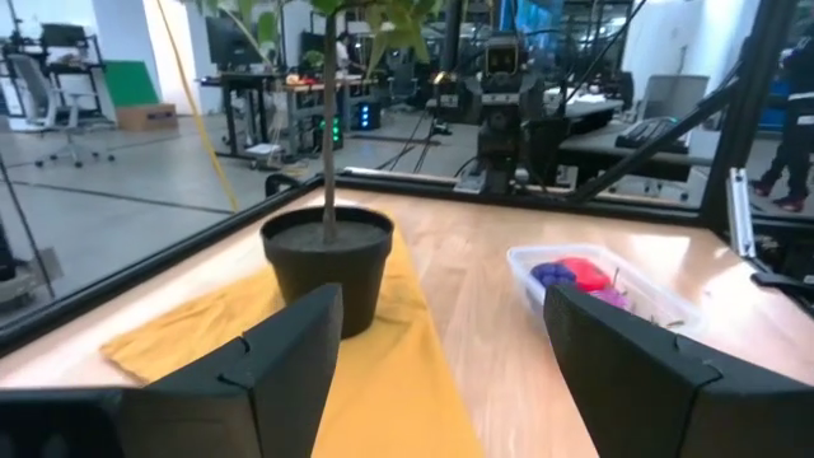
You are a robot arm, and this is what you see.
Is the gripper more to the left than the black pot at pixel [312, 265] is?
No
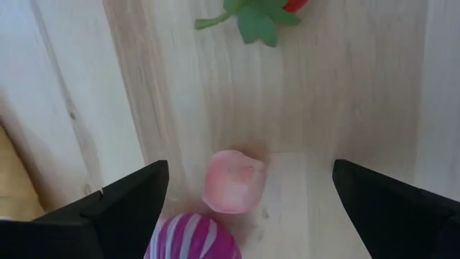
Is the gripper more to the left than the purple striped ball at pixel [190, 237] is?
No
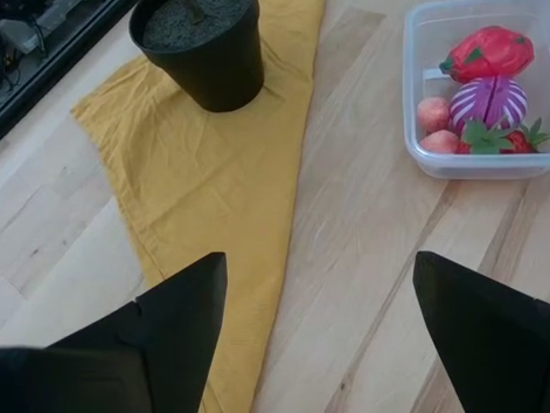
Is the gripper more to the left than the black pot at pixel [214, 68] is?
No
